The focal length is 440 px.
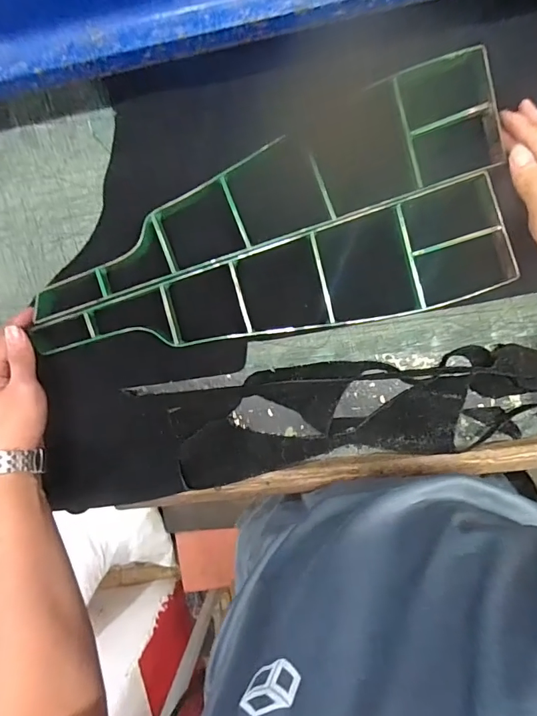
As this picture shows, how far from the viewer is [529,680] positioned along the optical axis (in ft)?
0.569

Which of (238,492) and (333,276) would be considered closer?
(238,492)

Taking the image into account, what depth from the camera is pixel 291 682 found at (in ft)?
0.664

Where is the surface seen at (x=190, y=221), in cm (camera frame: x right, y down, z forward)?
(-8.2, -14.5, 46.4)

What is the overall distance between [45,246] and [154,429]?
0.238 metres

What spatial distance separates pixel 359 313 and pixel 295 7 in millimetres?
337

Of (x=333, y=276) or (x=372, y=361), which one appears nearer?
(x=372, y=361)

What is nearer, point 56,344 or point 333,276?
point 56,344

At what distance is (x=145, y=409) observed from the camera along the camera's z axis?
507 mm

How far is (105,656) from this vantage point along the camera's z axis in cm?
123.3

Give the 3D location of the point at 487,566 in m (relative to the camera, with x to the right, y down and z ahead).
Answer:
(0.126, 0.119, 0.251)

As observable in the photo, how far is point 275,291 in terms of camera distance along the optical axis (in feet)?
1.506

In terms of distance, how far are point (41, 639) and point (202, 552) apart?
1174 millimetres

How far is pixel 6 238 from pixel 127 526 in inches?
49.16

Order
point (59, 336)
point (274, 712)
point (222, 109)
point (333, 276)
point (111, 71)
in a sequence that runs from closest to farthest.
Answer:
1. point (274, 712)
2. point (111, 71)
3. point (222, 109)
4. point (59, 336)
5. point (333, 276)

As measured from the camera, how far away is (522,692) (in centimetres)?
17.0

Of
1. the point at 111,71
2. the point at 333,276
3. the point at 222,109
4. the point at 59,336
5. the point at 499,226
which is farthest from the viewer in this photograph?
the point at 333,276

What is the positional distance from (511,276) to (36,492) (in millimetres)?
492

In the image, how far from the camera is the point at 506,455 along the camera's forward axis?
45.3cm

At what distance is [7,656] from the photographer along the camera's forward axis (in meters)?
0.335

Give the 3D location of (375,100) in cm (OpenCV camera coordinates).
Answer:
(9.9, -23.9, 40.7)

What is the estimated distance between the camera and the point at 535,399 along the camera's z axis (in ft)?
1.530

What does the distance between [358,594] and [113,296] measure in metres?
0.348
